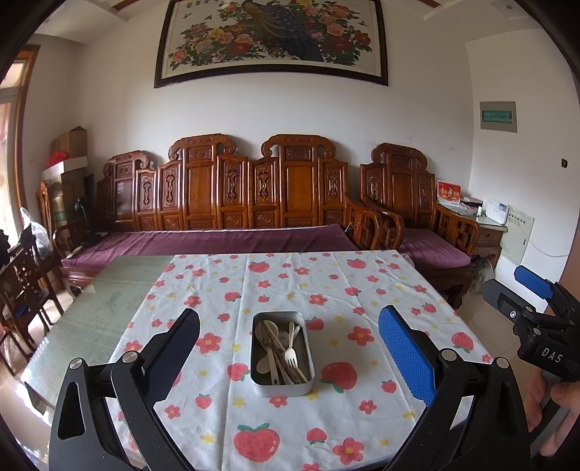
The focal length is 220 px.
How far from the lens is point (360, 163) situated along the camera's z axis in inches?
60.76

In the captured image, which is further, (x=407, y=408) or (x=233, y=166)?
(x=233, y=166)

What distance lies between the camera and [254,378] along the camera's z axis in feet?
1.231

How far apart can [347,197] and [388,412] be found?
1347mm

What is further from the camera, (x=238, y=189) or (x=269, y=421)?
(x=238, y=189)

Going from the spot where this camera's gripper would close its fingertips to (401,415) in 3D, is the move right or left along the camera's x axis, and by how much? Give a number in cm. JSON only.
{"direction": "right", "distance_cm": 22.1}

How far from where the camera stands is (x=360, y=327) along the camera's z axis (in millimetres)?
550

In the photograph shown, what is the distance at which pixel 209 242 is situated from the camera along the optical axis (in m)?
1.290

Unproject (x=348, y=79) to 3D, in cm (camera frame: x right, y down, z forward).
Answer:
(44.0, -123.9, 127.3)

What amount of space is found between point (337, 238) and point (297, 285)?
2.292 feet

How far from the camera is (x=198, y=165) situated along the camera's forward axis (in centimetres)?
142.4

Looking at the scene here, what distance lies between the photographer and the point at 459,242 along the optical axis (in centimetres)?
127.1

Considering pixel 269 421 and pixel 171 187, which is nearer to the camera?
pixel 269 421

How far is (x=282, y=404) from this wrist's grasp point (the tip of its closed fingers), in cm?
35.0

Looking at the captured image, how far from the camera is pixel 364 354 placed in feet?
1.532

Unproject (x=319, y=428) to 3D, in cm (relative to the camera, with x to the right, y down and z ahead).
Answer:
(5.4, 33.0, 30.2)

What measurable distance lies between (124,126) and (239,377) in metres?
1.986

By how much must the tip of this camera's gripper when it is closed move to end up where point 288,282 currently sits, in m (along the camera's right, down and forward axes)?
(-0.005, 0.085, 0.617)

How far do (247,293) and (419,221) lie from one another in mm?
1525

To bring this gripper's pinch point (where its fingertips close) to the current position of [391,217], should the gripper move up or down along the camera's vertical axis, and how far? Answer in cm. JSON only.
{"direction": "up", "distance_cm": 19.2}

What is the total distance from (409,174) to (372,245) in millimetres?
888

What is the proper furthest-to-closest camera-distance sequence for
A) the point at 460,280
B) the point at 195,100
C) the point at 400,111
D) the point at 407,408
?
1. the point at 400,111
2. the point at 195,100
3. the point at 460,280
4. the point at 407,408

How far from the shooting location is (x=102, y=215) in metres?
1.411

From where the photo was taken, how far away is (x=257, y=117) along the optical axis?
137.6 cm

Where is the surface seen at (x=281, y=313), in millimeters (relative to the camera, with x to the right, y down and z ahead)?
(-20, 167, 535)

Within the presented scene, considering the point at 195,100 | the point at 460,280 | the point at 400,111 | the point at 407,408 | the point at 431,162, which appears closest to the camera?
the point at 407,408

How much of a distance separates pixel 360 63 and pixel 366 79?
146 millimetres
